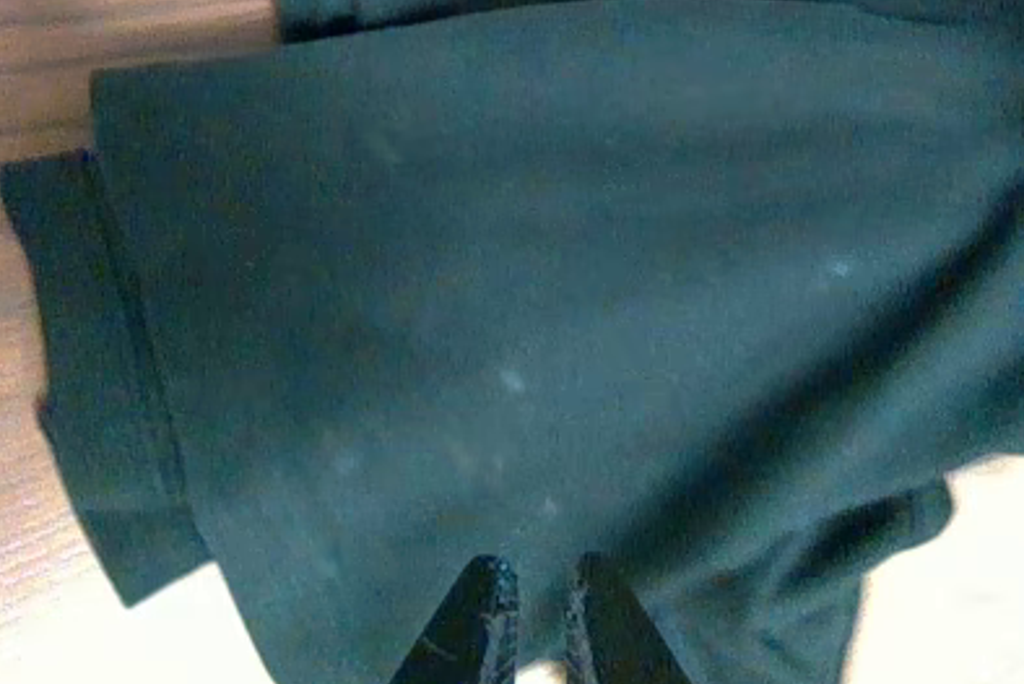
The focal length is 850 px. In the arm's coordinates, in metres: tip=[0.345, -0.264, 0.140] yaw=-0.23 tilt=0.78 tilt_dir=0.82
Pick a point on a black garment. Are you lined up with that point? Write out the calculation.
Black garment: pixel (609, 266)
Spot straight below the gripper: (285, 521)
Error right in the picture ≈ 0.084 m
Error up in the picture ≈ 0.071 m
Picture right, in the arm's axes = (cos(yaw), sin(yaw)) = (cos(-0.23), sin(-0.23)) = (0.974, -0.228)
Picture up, in the arm's axes = (-sin(yaw), cos(yaw)) = (0.228, 0.974)
Move = error right × picture right + error up × picture up = 0.084 × (0.974, -0.228) + 0.071 × (0.228, 0.974) = (0.098, 0.050) m
Target = tip + move = (0.345, -0.264) + (0.098, 0.050) = (0.443, -0.214) m
Length of the move = √(0.098² + 0.050²) = 0.110 m
Lined up (within 0.02 m)? 0.110 ≥ 0.02, so no
